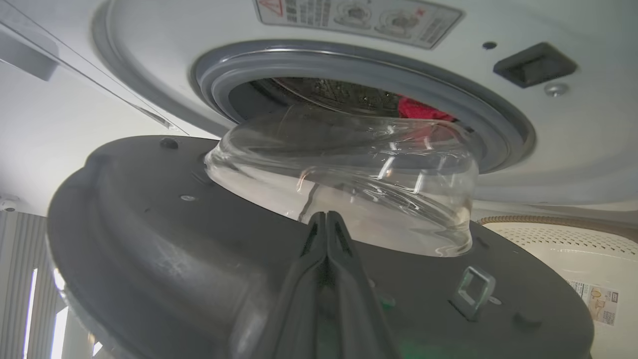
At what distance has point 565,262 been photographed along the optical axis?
0.41 meters

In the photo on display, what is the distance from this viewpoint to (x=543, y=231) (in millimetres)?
409

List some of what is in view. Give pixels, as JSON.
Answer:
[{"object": "clothes", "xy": [416, 108]}]

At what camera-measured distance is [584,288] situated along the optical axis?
0.37 metres
